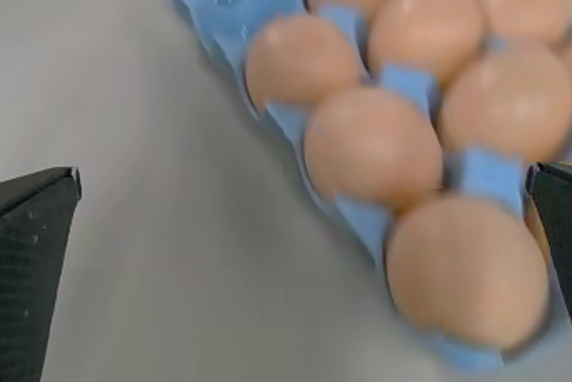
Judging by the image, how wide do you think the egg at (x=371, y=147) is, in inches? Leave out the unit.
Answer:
1.7
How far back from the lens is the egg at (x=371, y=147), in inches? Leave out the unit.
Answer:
7.9
